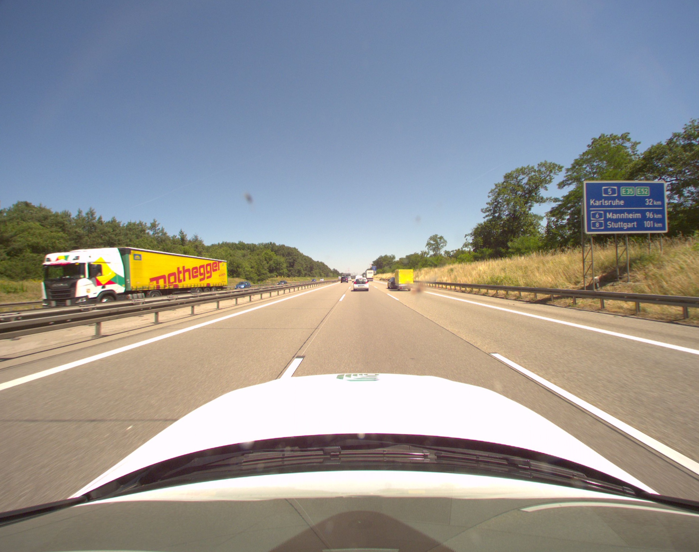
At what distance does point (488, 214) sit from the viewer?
1917 inches

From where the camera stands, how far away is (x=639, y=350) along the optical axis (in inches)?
205

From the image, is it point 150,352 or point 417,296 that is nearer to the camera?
point 150,352

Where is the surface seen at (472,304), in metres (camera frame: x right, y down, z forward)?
(6.35, 1.57, 14.01)

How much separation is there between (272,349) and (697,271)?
15196mm

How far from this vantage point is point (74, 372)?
434 cm

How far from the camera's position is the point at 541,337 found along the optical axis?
633 cm

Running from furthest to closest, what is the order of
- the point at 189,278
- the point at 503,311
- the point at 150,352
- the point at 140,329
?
the point at 189,278 → the point at 503,311 → the point at 140,329 → the point at 150,352

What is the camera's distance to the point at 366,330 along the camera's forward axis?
750 cm

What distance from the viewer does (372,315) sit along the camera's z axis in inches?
405

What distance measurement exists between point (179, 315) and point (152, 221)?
69.2 metres

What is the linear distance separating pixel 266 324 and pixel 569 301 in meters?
14.1

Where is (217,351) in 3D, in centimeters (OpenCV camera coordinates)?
(-287, 161, 549)

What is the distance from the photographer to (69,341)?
21.8ft

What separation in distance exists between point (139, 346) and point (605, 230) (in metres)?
18.7

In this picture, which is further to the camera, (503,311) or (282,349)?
(503,311)

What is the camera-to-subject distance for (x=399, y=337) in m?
6.49

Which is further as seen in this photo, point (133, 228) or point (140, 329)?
point (133, 228)

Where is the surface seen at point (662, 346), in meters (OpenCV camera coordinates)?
(6.39, 1.48, 5.42)

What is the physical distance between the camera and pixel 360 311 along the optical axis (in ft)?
38.6

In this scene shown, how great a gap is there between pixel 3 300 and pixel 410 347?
108ft

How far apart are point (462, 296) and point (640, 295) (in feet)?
34.9

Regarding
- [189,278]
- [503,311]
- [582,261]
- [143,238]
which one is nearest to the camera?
[503,311]
